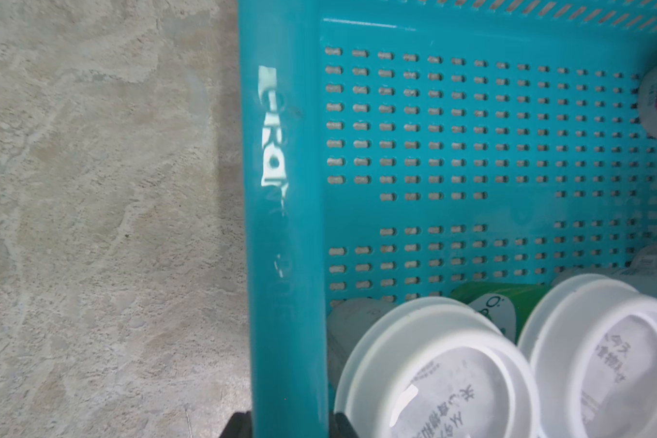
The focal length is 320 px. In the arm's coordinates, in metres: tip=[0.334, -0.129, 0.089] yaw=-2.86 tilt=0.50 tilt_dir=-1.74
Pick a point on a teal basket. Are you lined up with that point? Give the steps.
Teal basket: pixel (450, 151)
Going straight down, the gripper lands at: (292, 422)
Offset right in the picture ≈ 0.120 m
Offset up in the picture ≈ 0.097 m
Picture right, in the arm's axes = (cos(yaw), sin(yaw)) = (cos(-2.86), sin(-2.86)) = (-0.961, -0.278)
Picture up, in the arm's axes = (-sin(yaw), cos(yaw)) = (0.278, -0.961)
Move = offset right * picture right + offset up * picture up = 0.120 * (-0.961, -0.278) + 0.097 * (0.278, -0.961) = (-0.088, -0.127) m
New position = tip + move = (0.334, -0.129) + (-0.088, -0.127) = (0.246, -0.256) m
Distance to move = sqrt((-0.088)^2 + (-0.127)^2) = 0.155 m
Lined up (within 0.02 m)? 0.155 >= 0.02, so no
